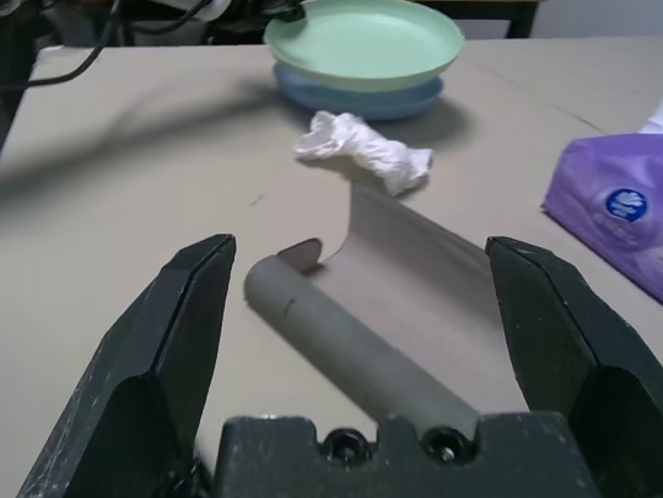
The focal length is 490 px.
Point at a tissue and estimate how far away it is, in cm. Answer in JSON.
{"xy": [334, 135], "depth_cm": 39.2}
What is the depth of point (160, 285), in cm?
9.6
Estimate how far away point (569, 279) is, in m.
0.096
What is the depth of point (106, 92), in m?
0.496
